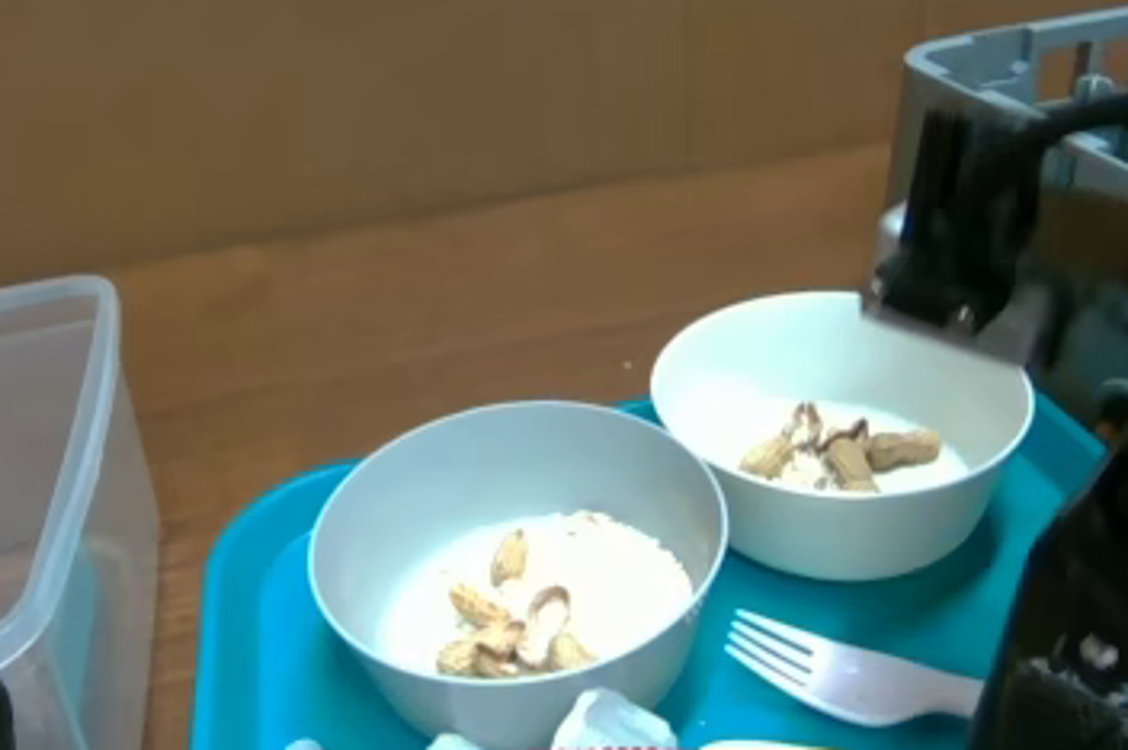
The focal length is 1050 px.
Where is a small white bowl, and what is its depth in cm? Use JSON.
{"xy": [783, 350], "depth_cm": 39.1}
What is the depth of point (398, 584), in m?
0.331
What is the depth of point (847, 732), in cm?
27.9
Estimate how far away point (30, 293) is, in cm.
35.4
